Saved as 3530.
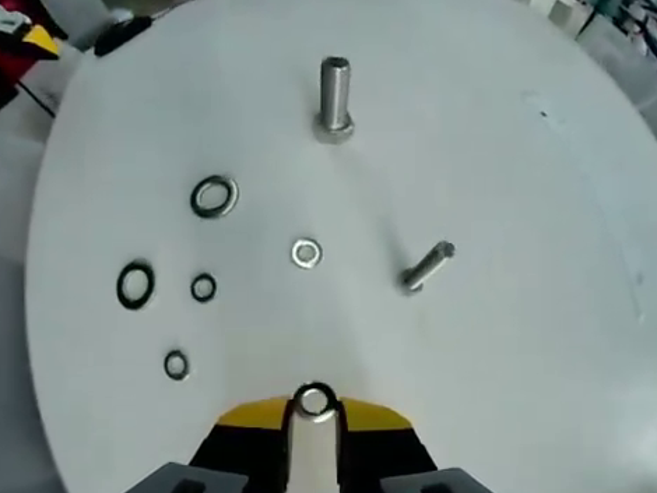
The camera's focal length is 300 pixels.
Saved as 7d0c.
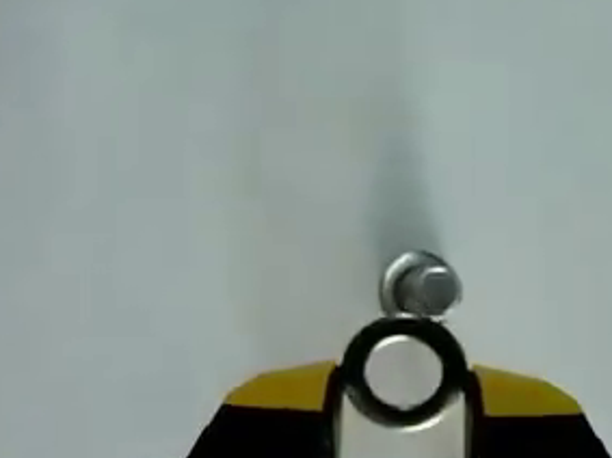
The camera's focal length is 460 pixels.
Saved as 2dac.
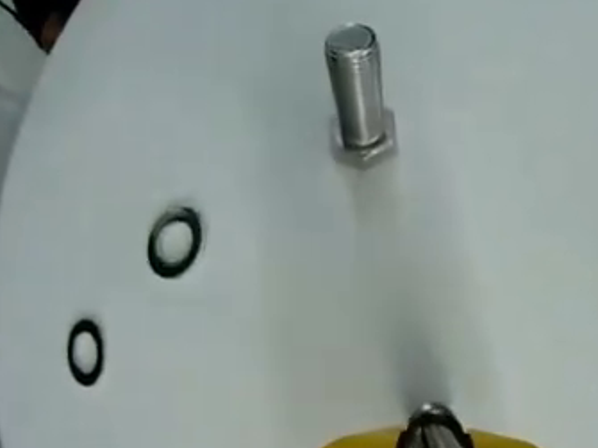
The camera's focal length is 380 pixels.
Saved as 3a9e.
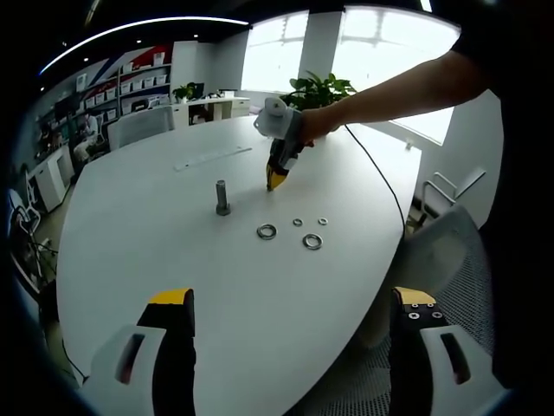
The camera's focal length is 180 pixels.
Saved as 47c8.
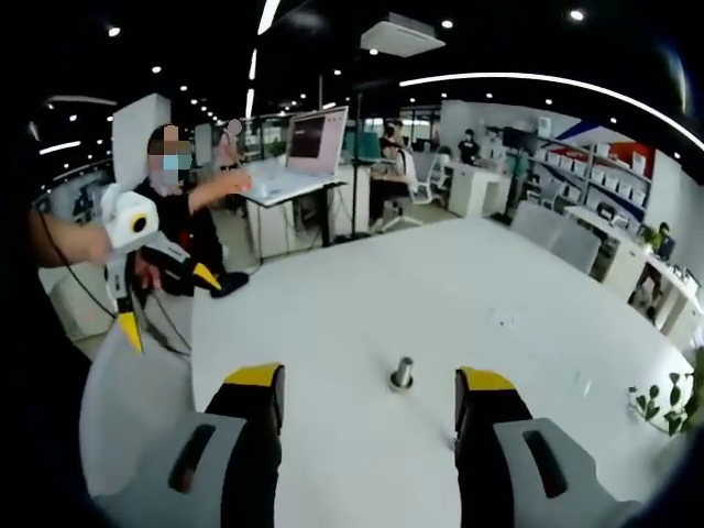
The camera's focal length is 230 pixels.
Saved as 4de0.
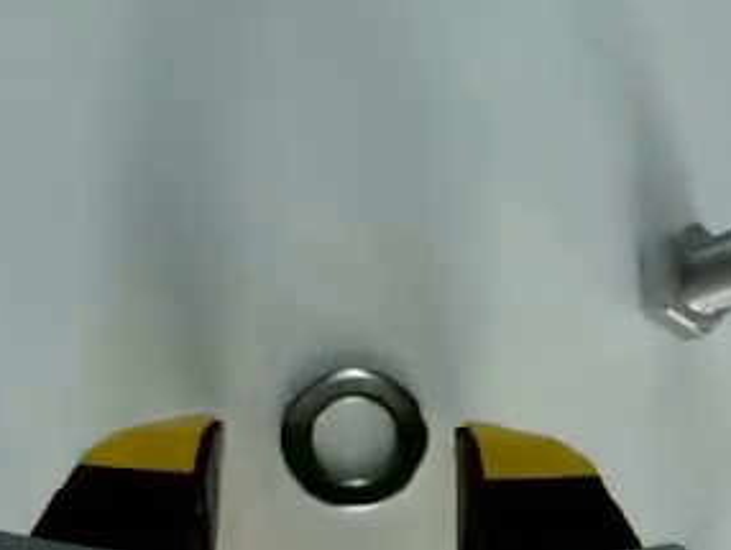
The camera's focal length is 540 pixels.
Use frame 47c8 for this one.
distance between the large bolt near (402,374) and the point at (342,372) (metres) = 0.096
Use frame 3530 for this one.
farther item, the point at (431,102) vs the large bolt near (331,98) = point at (431,102)
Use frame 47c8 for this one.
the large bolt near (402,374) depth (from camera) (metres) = 0.288
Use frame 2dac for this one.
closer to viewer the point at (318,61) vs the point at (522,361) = point at (522,361)
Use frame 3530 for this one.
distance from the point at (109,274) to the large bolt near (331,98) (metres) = 0.199
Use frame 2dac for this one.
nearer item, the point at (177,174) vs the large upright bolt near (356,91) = large upright bolt near (356,91)
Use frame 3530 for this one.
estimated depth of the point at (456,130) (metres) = 0.231
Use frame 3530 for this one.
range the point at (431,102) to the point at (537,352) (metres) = 0.227
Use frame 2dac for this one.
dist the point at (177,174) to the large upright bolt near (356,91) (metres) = 0.110
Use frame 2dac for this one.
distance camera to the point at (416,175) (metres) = 0.164
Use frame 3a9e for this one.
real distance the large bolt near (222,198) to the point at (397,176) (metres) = 0.669
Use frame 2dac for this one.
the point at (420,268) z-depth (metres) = 0.149
